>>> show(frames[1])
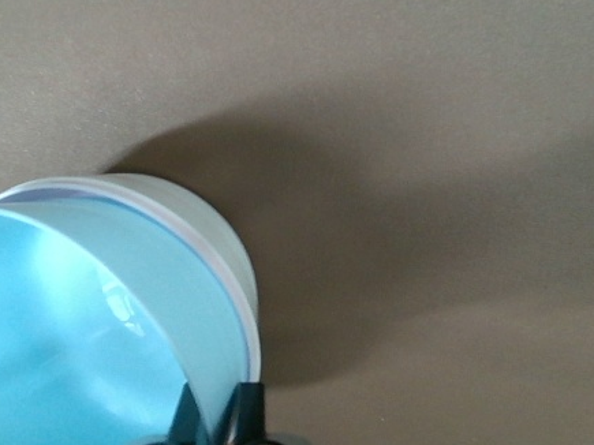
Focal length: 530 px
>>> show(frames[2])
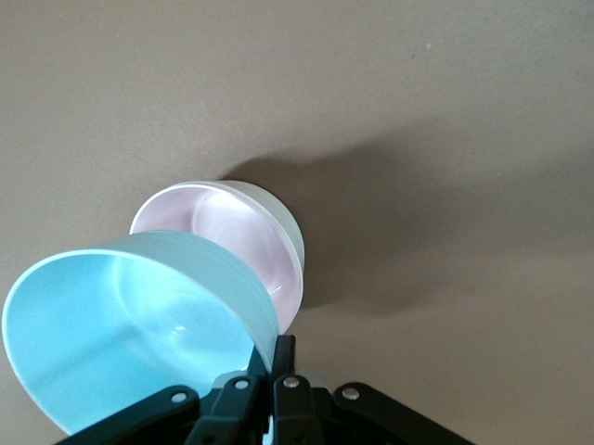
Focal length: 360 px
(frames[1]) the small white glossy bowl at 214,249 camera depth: 159 mm
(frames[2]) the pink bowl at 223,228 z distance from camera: 251 mm
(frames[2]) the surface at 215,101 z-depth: 237 mm
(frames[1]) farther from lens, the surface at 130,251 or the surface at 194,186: the surface at 194,186
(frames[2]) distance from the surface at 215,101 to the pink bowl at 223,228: 86 mm
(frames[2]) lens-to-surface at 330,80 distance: 216 mm
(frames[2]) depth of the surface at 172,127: 251 mm
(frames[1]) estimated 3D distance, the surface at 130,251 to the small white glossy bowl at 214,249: 29 mm
